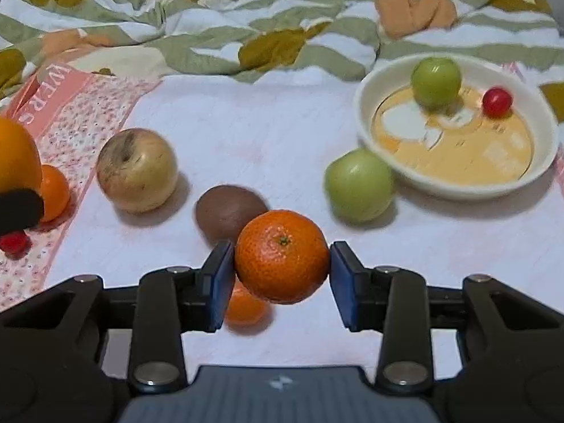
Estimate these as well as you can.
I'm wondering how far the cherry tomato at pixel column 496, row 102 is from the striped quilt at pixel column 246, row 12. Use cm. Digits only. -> 78.8
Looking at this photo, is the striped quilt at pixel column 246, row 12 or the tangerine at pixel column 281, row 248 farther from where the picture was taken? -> striped quilt
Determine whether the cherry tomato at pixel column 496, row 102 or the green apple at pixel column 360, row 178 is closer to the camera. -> green apple
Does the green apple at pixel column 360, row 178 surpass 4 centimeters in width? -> Yes
